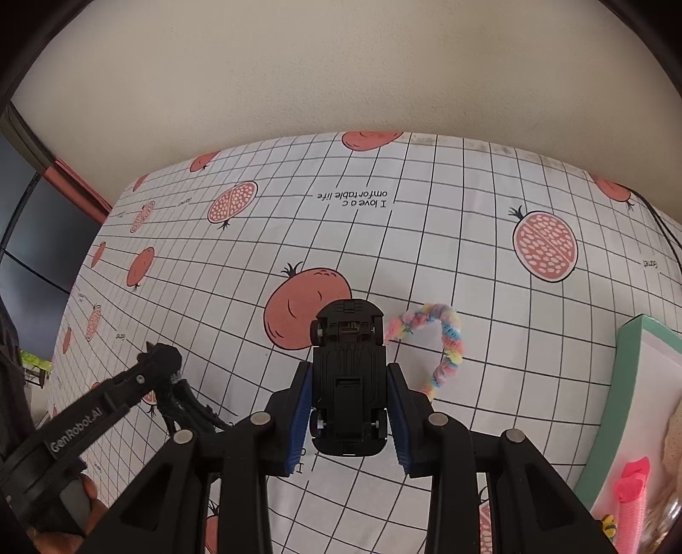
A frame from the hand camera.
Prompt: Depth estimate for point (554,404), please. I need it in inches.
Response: 5.1 inches.

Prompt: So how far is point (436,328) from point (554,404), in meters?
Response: 0.115 meters.

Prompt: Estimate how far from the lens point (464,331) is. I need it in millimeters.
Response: 176 millimeters.

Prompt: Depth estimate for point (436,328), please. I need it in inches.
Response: 7.3 inches.

